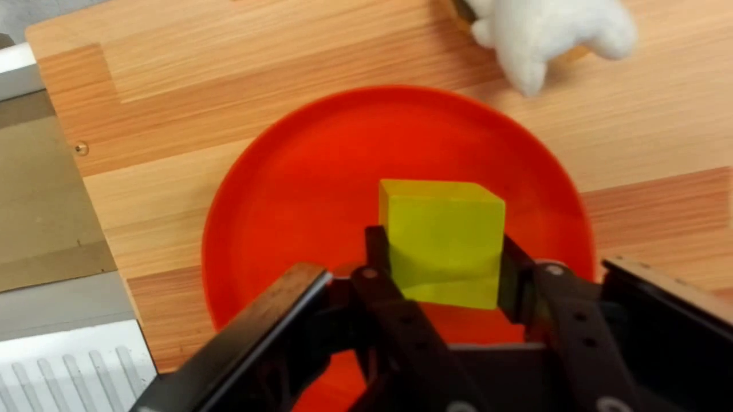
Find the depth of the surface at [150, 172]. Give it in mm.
about 230 mm
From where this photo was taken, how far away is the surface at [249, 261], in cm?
about 23.6 cm
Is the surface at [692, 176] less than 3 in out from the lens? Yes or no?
no
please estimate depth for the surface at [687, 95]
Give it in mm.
about 192 mm
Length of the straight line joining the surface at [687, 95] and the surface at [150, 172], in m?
about 0.270 m
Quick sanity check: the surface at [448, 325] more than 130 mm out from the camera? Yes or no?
yes
